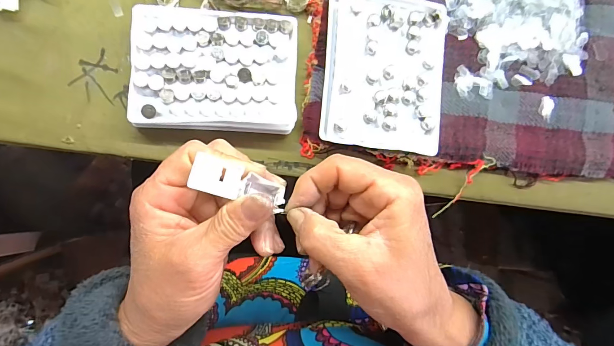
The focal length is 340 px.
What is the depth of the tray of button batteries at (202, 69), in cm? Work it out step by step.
Edge pixels: (130, 68), (297, 68)
Actual size ~ 13.6 cm
Apparent size = 297 - 130 = 167 px
Depth = focal length * actual size / apparent size = 340 * 13.6 / 167 = 27.7 cm
